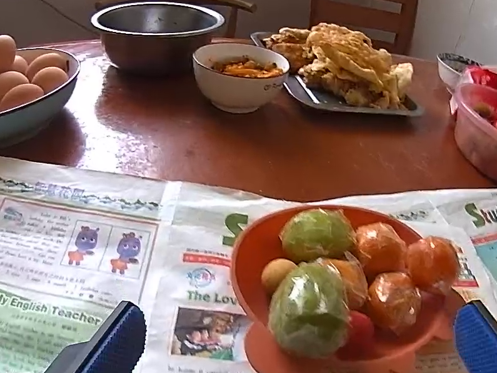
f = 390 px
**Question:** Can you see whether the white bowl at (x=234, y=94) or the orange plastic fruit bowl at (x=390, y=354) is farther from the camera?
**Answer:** the white bowl

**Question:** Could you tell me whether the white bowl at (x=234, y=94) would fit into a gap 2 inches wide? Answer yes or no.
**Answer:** no

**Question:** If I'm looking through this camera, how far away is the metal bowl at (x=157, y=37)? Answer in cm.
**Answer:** approximately 41.2 centimeters

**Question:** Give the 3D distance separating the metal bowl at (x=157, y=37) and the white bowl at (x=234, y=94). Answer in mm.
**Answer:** approximately 126 millimeters

